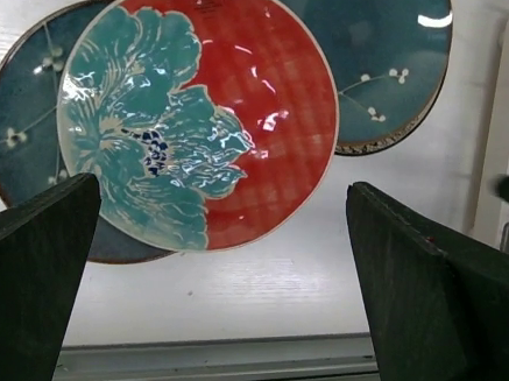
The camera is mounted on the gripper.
Trimming one side off the image so that the turquoise flower seen at (162, 148) is cut out, which side goes, the left or right?
Left
To set a cup down right next to the turquoise flower seen at (162, 148), which side of the image should it go on, left or right?
Left
